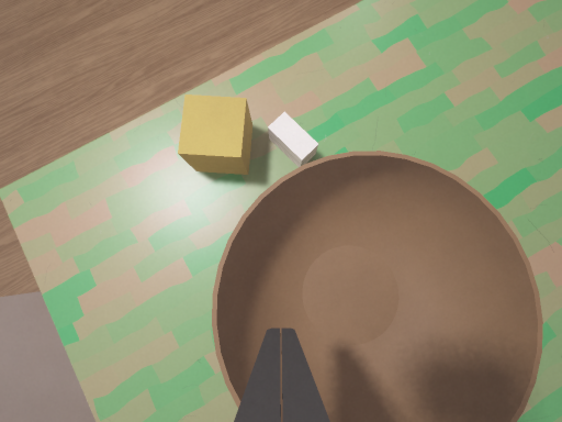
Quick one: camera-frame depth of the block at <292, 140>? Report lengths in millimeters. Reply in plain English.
The depth of the block at <292, 140> is 246 millimeters.
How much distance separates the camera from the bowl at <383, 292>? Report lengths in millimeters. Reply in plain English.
In this image, the depth of the bowl at <383, 292> is roughly 247 millimeters.
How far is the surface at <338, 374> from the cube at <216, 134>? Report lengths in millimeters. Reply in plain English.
The vector from the surface at <338, 374> to the cube at <216, 134> has a length of 205 millimeters.
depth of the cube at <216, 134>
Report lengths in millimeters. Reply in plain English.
The distance between the lens and the cube at <216, 134> is 224 millimeters.
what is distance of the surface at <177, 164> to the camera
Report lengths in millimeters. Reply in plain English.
The camera is separated from the surface at <177, 164> by 270 millimeters.
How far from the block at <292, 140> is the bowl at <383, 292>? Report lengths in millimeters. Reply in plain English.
Measured in 3D, the distance from the bowl at <383, 292> to the block at <292, 140> is 147 millimeters.
